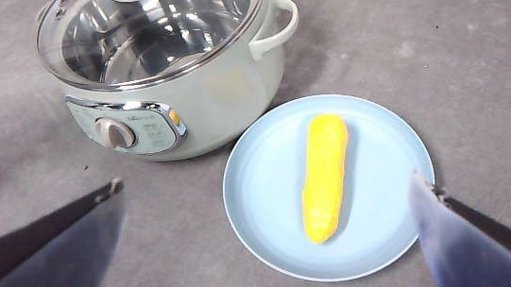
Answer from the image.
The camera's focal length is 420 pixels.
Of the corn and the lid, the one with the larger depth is the lid.
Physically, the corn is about 0.125 metres in length.
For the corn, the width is 0.034 metres.
